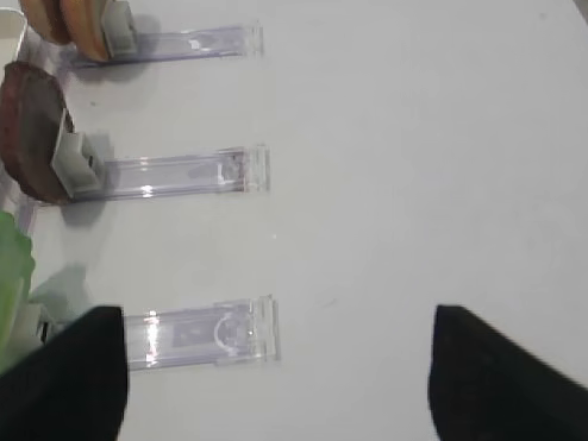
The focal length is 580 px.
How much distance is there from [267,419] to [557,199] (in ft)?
0.777

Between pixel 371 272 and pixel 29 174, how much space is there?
0.217 metres

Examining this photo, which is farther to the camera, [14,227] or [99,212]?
[99,212]

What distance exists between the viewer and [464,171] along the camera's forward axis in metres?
0.408

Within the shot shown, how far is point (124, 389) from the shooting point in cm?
11.9

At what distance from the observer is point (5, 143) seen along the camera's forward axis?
1.091 ft

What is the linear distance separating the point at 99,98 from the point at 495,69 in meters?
0.318

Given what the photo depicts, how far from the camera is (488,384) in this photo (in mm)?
94

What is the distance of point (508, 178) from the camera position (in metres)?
0.403

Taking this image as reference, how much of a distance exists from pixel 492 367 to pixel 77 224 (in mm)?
355

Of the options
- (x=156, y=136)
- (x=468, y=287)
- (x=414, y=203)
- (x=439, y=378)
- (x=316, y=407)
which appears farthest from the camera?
(x=156, y=136)

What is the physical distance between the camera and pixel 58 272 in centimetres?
37.5

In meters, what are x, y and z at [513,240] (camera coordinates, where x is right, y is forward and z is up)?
(0.139, 0.374, -0.013)

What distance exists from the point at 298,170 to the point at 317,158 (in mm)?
18

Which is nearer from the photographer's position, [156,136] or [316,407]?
[316,407]

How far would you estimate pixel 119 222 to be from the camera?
397 mm

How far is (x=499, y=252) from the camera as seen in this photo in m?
0.370

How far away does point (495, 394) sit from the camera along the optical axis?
0.091 metres

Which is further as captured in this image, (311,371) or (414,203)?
(414,203)

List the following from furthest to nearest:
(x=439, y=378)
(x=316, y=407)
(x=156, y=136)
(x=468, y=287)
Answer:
(x=156, y=136), (x=468, y=287), (x=316, y=407), (x=439, y=378)

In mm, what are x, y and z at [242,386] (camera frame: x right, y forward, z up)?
(-29, 326, -94)

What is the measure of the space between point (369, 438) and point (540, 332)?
0.385 feet

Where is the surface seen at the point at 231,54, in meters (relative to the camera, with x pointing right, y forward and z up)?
(-0.053, 0.496, 0.142)
